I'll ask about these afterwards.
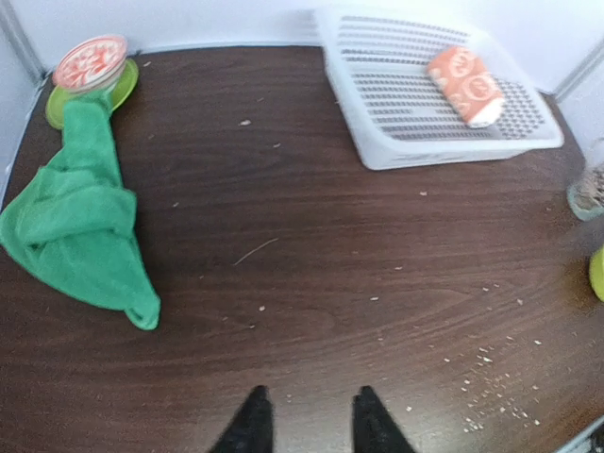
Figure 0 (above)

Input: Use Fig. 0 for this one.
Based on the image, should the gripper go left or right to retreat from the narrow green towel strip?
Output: right
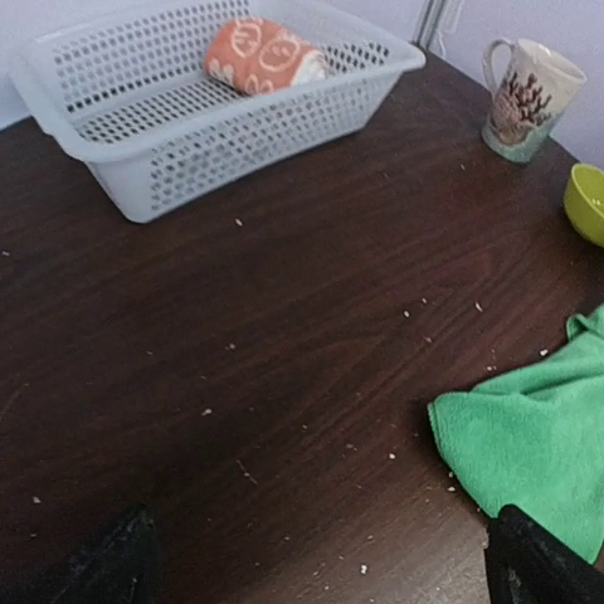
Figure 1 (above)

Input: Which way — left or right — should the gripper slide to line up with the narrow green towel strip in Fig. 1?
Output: right
